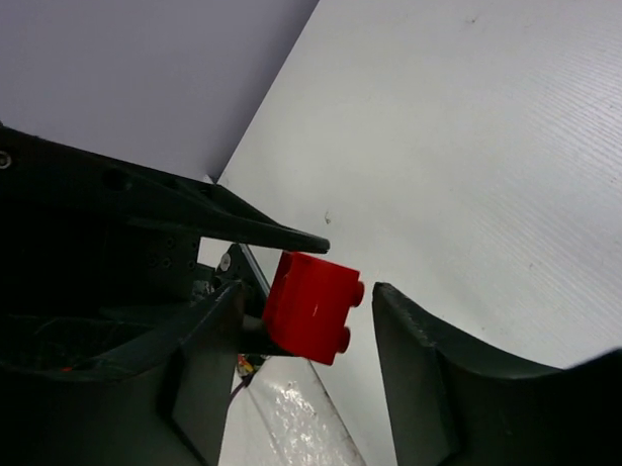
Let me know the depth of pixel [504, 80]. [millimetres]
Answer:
378
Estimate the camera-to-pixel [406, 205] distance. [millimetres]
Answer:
433
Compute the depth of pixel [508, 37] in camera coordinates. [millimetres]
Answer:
382
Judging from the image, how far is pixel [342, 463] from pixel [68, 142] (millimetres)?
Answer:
617
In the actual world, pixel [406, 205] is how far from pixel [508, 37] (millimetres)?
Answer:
188
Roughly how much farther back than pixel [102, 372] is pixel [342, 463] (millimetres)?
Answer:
364
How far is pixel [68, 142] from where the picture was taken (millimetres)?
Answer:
633
